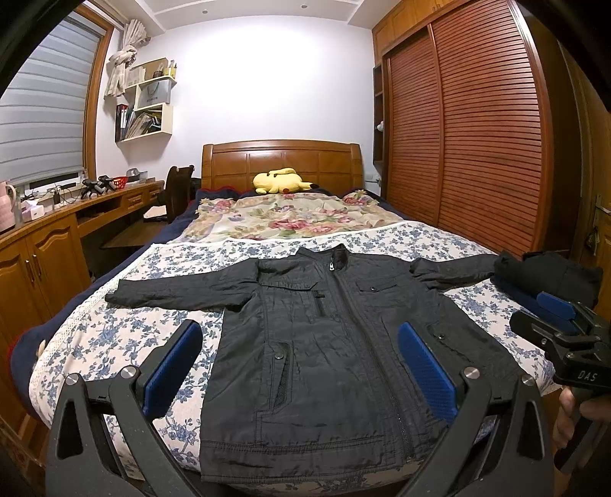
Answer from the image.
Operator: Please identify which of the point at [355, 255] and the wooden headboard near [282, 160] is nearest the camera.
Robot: point at [355, 255]
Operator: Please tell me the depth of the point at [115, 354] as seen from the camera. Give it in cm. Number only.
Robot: 30.9
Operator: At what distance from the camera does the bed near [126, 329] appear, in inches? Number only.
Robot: 15.3
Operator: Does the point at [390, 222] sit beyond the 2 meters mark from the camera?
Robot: no
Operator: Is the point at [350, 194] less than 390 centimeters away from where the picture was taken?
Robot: yes
